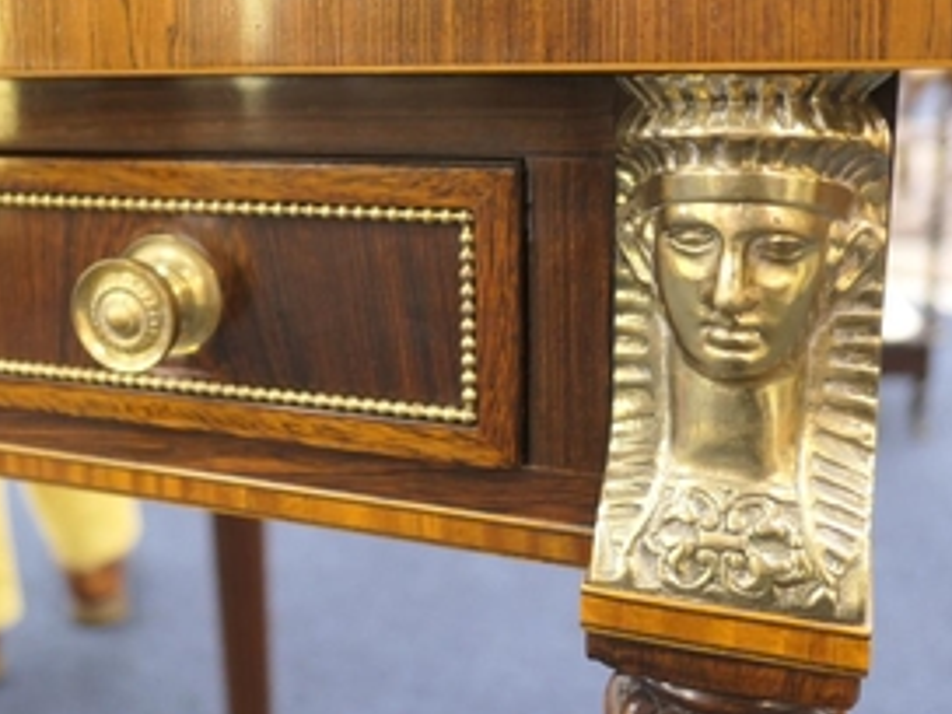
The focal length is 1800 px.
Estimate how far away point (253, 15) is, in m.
0.402
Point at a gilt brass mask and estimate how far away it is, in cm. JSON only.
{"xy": [743, 351], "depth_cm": 38.5}
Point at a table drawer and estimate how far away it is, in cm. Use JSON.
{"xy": [15, 257], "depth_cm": 48.2}
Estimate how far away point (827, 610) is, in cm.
38.7
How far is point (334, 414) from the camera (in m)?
0.452
